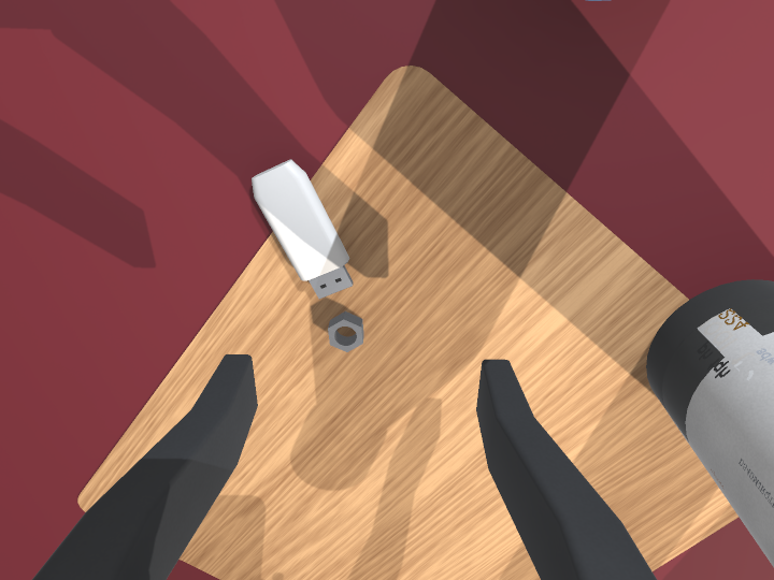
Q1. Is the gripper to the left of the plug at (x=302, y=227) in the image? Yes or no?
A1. no

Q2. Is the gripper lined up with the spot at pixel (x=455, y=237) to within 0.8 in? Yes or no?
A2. no

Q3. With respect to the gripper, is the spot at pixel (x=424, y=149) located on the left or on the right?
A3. right

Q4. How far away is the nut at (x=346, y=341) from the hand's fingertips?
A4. about 3.7 cm

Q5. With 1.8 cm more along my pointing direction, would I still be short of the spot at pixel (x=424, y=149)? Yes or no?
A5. yes

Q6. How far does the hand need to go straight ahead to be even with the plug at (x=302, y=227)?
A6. about 3.2 cm

